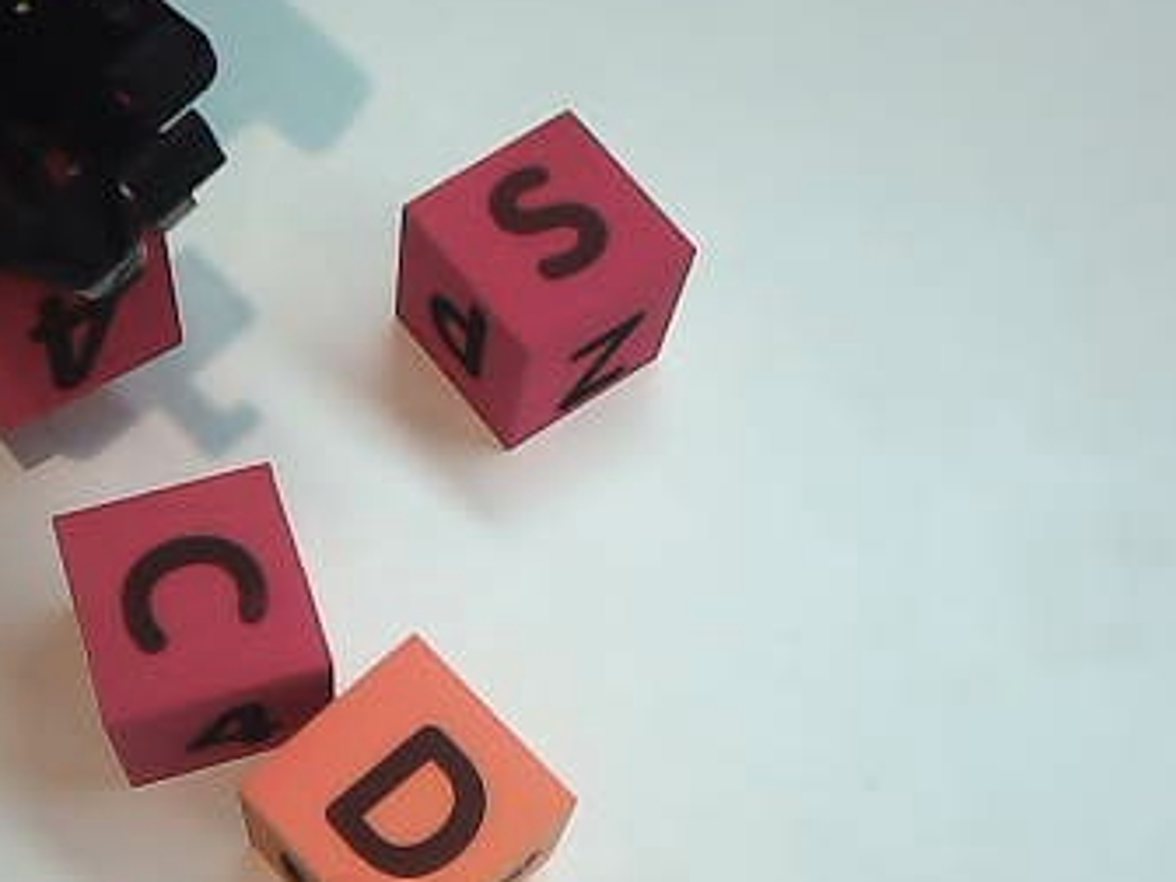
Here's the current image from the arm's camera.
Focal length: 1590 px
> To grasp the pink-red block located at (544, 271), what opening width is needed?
0.068 metres
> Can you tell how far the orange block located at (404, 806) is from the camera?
0.327 metres
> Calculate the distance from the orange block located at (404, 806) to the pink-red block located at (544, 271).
0.133 metres
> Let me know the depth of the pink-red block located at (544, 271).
0.375 metres
